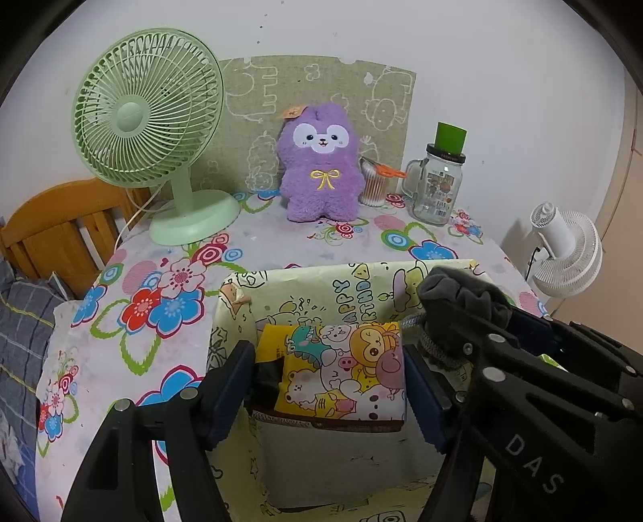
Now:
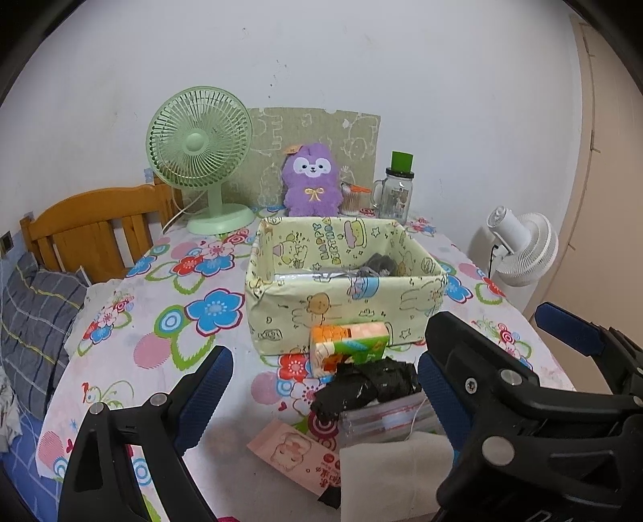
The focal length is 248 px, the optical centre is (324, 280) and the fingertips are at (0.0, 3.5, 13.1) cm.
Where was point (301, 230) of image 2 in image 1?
[310, 294]
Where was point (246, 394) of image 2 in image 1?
out of view
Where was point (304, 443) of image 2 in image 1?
out of view
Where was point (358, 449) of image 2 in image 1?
out of view
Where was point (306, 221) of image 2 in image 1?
[319, 278]
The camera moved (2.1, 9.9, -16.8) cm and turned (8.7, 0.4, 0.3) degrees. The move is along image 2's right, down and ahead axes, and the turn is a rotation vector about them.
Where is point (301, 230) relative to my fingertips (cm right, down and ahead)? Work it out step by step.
Match in image 1: (310, 294)
Lens distortion: small
With the camera's turn undone = (310, 294) rotated by (-8.7, -0.4, -0.3) degrees = (308, 332)
Shift in y = 332 - 230 = 102 px
Pixels from centre = 332 - 280 = 52 px
Depth = (focal length * move down - pixels from centre * move ahead) / shift = (248 * 9.9 - 52 * (-16.8)) / 102 = (2455.2 - (-873.6)) / 102 = 3328.8 / 102 = 32.6 cm
Right of the camera = (x - centre x) * depth / focal length = (301 - 324) * 32.6 / 248 = -3.0 cm
Down from the camera = (y - centre y) * depth / focal length = (230 - 280) * 32.6 / 248 = -6.6 cm
From the fingertips = (right, down, depth) - fingertips = (-3.0, -6.6, 32.6) - (0.0, 3.5, 13.1) = (-3.0, -10.1, 19.5) cm
Is that point where the fingertips would close? no
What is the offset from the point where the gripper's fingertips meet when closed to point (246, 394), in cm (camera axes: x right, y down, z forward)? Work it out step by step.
Match in image 1: out of view, so can't triangulate
Depth by eye ~ 21.3 cm
Right of the camera ~ -7.5 cm
Down from the camera ~ 11.1 cm
From the fingertips = (right, down, depth) - fingertips = (-7.5, 11.1, 21.3) - (0.0, 3.5, 13.1) = (-7.5, 7.6, 8.2) cm
Is that point where the fingertips would close? no
